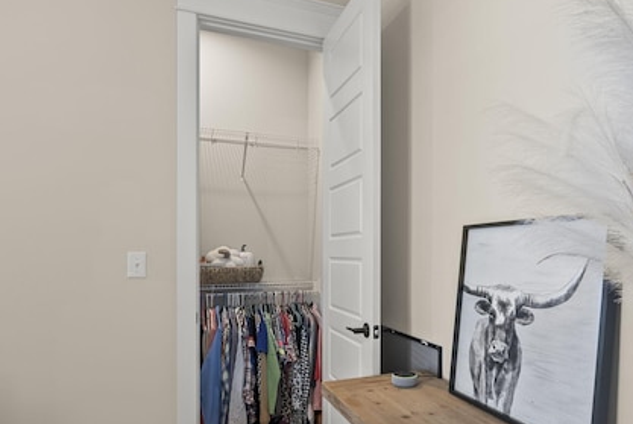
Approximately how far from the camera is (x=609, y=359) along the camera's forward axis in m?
0.91

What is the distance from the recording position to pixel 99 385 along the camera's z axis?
81.9 inches

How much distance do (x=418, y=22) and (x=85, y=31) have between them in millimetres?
1459

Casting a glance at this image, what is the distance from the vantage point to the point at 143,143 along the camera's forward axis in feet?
7.27

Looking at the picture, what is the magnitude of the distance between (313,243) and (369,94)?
1.95 meters

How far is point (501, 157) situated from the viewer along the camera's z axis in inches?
52.8

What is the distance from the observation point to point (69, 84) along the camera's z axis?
215 cm

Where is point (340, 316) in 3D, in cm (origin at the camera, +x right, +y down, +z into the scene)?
(12, 50, 208)

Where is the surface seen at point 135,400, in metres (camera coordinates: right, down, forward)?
(-0.83, 0.88, 2.11)

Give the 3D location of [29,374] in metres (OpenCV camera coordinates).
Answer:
(-1.21, 0.70, 2.01)

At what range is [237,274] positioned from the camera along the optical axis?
9.96 ft

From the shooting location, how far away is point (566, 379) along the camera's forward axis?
0.97 meters

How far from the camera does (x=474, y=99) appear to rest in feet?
4.90

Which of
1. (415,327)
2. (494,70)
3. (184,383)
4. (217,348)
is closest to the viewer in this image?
(494,70)

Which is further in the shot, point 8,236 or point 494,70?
point 8,236

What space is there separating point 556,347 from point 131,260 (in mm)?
1824

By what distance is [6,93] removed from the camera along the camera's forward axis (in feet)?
6.84

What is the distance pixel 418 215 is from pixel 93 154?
1467mm

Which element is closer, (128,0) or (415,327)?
(415,327)

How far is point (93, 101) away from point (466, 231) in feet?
5.71

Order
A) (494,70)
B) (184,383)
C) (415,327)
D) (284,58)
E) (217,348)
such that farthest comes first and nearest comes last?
(284,58) → (217,348) → (184,383) → (415,327) → (494,70)

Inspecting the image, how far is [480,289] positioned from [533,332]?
0.26m

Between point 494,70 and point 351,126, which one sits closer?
point 494,70
